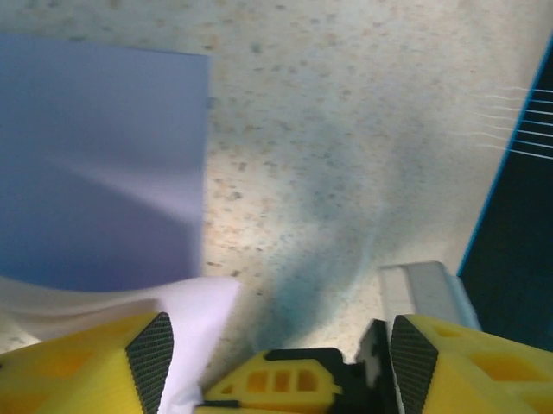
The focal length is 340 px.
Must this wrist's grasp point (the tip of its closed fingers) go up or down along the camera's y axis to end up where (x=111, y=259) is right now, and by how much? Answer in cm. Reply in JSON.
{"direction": "up", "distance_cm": 1.8}

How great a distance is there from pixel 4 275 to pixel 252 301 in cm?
10.3

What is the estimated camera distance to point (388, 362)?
0.498 feet

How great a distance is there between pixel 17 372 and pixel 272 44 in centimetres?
11.7

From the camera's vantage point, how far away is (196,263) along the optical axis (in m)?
0.129

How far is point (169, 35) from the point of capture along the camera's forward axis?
94 millimetres

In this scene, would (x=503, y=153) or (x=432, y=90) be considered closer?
(x=432, y=90)

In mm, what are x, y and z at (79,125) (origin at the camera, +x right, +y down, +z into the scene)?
(-50, -21, 84)

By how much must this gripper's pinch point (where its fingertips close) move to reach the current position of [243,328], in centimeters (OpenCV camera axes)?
(-1.8, 2.6, 7.3)

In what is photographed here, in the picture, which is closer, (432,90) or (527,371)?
(527,371)

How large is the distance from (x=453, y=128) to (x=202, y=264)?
0.904 feet

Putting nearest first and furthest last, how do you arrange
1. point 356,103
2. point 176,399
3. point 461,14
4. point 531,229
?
point 176,399
point 356,103
point 461,14
point 531,229

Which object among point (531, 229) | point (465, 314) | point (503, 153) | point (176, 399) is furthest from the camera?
point (531, 229)

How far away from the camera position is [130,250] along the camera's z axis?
0.349ft

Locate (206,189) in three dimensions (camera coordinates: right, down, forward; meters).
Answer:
(-0.025, -0.006, 0.121)

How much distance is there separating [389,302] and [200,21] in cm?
10.8

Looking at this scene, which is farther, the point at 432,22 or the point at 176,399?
the point at 432,22

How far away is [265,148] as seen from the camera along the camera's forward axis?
0.448ft

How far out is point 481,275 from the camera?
2.080 feet

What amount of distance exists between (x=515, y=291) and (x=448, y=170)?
0.414 metres

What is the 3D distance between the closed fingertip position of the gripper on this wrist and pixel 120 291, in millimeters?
54

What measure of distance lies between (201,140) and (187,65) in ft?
0.077

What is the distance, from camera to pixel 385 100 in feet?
0.645

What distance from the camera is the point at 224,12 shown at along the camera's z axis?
10.3 cm

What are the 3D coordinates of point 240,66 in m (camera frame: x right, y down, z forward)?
(-0.012, -0.048, 0.114)

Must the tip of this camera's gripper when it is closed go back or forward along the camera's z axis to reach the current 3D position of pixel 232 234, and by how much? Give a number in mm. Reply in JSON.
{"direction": "forward", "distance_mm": 45}

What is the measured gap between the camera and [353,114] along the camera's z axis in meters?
0.176
